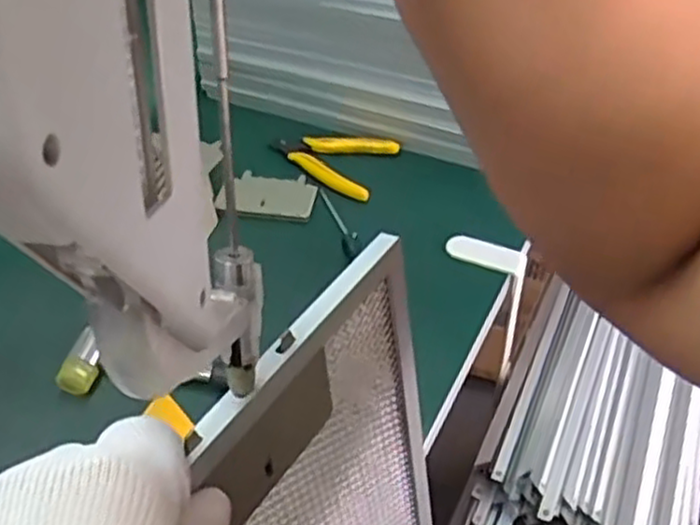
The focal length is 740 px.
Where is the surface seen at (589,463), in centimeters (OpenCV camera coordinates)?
(18.6, 15.7, 58.4)

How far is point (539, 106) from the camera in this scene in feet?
0.74

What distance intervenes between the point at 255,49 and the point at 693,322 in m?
0.53

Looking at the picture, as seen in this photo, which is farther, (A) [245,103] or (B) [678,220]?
(A) [245,103]

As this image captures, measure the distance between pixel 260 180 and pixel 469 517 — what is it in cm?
34.3

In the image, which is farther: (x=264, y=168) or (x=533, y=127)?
(x=264, y=168)

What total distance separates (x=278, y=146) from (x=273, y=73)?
0.07 metres

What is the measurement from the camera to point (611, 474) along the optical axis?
58.3cm

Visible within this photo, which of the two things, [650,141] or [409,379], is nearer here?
[650,141]

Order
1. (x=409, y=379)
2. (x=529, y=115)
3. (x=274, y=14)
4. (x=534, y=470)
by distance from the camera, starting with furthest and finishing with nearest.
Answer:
(x=274, y=14) → (x=534, y=470) → (x=409, y=379) → (x=529, y=115)

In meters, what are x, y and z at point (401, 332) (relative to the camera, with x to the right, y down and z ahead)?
(0.023, 0.032, 0.340)

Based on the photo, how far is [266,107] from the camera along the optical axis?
74.9 cm

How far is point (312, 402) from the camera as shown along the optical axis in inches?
11.62

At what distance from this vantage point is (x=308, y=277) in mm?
609

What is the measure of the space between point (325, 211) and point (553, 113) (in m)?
0.41

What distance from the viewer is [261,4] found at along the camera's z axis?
0.66m

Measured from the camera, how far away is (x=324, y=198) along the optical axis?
64.7cm

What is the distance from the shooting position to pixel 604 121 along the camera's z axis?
22.9 centimetres

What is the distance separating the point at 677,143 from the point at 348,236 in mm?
378

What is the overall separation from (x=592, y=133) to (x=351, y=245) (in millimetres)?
373

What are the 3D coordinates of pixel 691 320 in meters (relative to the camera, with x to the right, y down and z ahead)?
(0.123, 0.021, 0.273)

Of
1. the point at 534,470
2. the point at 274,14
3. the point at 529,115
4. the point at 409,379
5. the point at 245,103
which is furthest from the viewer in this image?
the point at 245,103

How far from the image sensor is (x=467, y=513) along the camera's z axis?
2.058 ft
